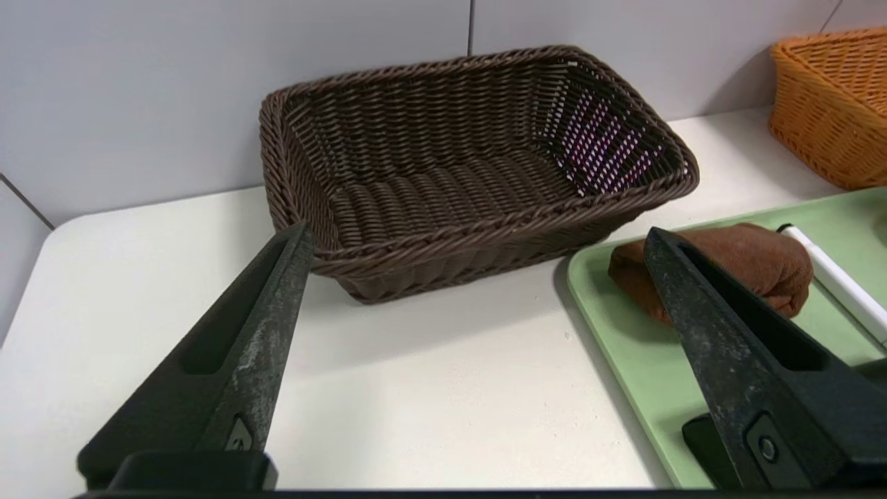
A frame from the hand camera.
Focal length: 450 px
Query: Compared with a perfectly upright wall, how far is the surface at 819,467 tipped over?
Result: about 3°
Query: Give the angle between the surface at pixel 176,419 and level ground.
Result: about 18°
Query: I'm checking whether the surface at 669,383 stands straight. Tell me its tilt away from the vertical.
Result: about 90°
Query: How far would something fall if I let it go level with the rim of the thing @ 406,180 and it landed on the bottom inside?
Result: about 9 cm
